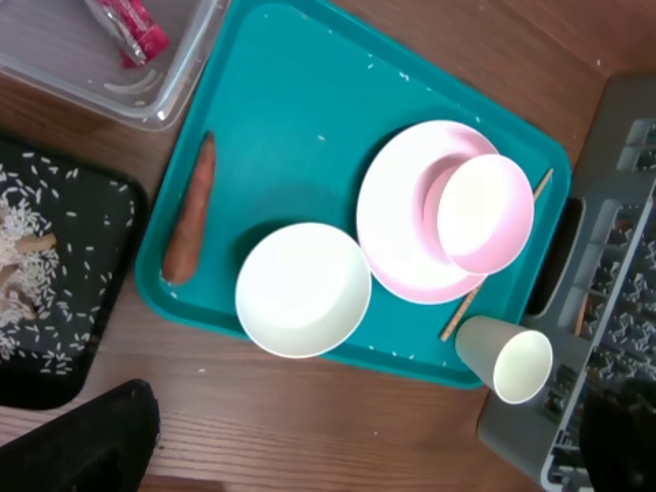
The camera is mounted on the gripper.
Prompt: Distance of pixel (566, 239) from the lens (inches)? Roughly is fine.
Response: about 20in

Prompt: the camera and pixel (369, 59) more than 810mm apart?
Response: no

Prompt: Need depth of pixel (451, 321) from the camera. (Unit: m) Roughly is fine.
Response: about 0.49m

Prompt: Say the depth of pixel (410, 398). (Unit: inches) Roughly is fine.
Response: about 20in

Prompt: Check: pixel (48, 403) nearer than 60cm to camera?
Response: yes

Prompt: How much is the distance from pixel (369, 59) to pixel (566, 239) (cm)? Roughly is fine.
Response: about 31cm

